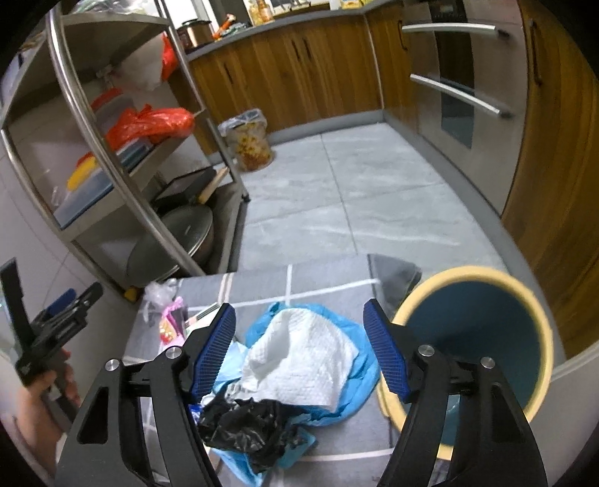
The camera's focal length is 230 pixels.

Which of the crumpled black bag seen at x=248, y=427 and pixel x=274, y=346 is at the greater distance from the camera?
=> Pixel x=274, y=346.
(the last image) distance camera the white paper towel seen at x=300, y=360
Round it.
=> 19 centimeters.
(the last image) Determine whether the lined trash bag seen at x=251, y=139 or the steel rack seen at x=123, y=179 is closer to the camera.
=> The steel rack.
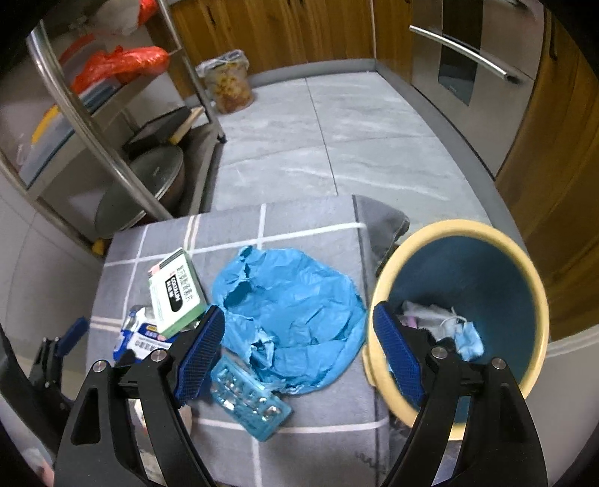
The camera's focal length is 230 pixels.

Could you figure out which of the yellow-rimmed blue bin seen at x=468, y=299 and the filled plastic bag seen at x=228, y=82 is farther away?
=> The filled plastic bag.
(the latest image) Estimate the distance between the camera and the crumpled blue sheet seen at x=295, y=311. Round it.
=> 24 centimeters.
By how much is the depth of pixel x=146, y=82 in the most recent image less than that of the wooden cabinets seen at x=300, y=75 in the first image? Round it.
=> 70 centimeters.
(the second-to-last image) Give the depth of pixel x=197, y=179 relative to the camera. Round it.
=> 73 centimeters.
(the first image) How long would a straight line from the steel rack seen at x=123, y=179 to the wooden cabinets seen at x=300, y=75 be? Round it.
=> 116 centimeters.
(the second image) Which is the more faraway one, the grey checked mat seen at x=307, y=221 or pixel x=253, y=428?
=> The grey checked mat seen at x=307, y=221.
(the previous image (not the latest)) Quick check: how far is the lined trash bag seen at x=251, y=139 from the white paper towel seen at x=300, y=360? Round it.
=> 112 centimeters.
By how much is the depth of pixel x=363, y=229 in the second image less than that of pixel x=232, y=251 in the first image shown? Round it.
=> 53 centimeters.
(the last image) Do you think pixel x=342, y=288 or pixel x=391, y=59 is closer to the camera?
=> Pixel x=342, y=288.
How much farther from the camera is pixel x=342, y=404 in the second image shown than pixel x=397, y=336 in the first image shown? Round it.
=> 11 centimeters.
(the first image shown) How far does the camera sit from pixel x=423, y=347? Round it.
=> 7 centimeters.
